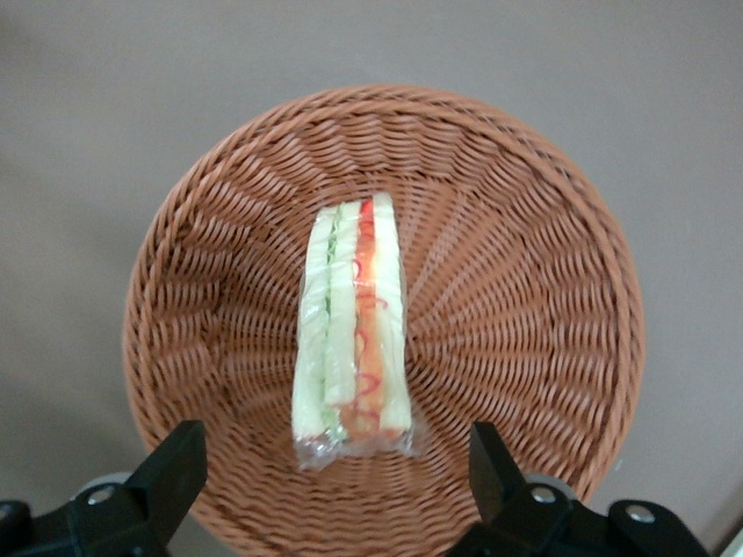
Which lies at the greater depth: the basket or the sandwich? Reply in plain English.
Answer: The basket is the more distant one.
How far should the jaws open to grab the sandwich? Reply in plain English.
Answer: Somewhere near 5.1 cm.
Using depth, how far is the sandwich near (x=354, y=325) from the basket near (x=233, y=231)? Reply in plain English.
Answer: It's about 11.7 cm.
